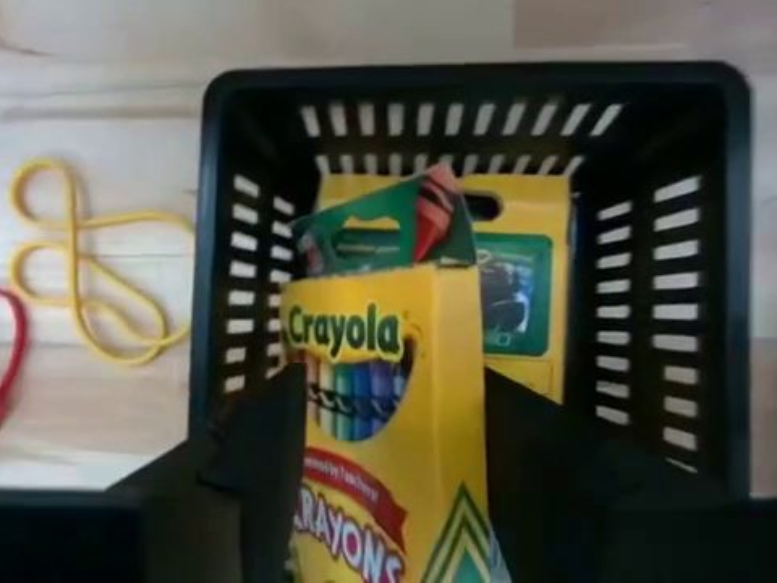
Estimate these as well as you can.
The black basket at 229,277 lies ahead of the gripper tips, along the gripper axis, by 0.020 m.
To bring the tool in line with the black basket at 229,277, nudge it left.
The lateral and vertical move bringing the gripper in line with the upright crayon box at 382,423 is 0.001 m to the left and 0.008 m down.
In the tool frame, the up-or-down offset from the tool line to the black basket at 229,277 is 0.016 m up.
